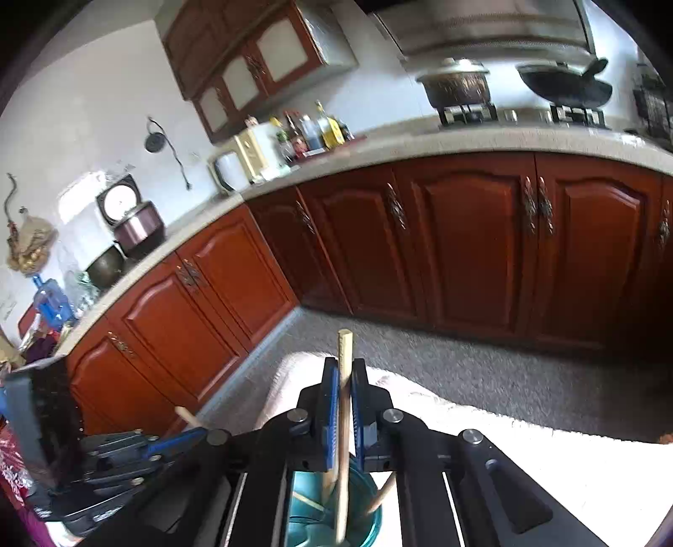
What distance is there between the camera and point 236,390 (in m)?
1.244

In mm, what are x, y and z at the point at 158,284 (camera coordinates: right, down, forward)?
(-769, -51, 895)

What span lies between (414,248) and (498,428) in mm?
680

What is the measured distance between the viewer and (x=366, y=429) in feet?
0.274

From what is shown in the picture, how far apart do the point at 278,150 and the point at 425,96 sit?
32.40 inches

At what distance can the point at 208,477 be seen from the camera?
0.055 m

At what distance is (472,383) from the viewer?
2.767 ft

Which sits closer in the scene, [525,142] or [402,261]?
[525,142]

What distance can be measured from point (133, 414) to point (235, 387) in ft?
1.942

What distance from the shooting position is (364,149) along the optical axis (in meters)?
0.672

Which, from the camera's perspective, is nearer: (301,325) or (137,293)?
(137,293)

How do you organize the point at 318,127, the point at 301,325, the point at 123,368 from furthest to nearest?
the point at 301,325 > the point at 318,127 > the point at 123,368

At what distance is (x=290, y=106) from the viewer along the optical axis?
4.102ft

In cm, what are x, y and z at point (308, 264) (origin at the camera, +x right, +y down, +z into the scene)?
(-15.1, -15.6, 121.9)

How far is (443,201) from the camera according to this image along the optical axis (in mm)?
649

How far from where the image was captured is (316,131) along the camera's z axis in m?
1.049

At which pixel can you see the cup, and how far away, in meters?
(370,518), 0.157 meters

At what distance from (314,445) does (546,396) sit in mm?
989
